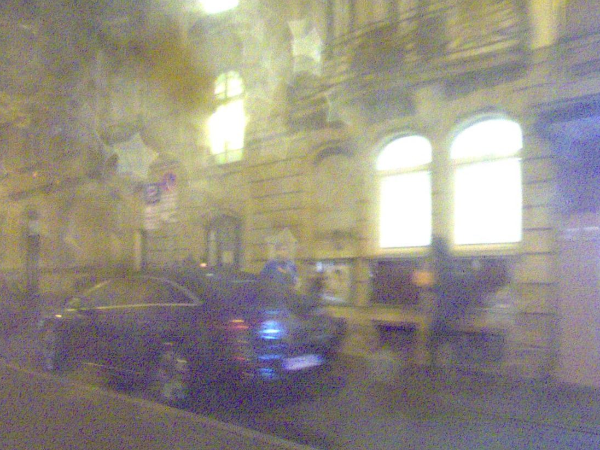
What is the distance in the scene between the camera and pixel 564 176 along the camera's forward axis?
22.8 ft

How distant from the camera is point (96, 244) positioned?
51.4 feet

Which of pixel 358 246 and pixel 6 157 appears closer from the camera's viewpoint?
pixel 358 246

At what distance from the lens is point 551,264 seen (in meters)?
7.01

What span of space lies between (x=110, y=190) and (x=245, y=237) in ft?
18.7

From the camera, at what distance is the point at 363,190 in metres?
9.28

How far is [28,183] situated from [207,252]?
10101mm

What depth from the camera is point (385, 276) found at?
8.91 metres

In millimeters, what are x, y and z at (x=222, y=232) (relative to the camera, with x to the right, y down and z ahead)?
(-1745, 184, 12498)

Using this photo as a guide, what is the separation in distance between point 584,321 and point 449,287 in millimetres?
1680

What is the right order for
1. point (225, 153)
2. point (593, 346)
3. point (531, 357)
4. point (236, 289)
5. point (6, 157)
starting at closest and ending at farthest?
point (236, 289)
point (593, 346)
point (531, 357)
point (225, 153)
point (6, 157)

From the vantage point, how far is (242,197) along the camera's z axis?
38.1 feet

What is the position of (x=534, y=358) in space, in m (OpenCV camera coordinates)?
(3.06, 1.70, 6.93)

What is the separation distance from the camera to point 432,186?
8.41 metres

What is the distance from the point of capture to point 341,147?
10.00 meters

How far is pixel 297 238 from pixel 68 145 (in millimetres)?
11021

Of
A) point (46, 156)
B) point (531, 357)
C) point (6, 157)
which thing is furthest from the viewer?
point (6, 157)

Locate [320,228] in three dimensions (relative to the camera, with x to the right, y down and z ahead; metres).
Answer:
(0.39, 0.07, 10.20)

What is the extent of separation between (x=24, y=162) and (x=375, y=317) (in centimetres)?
1590

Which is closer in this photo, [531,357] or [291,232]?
[531,357]

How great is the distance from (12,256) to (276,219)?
13824 millimetres

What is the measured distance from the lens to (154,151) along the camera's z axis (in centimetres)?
1343

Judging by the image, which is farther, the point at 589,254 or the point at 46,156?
the point at 46,156
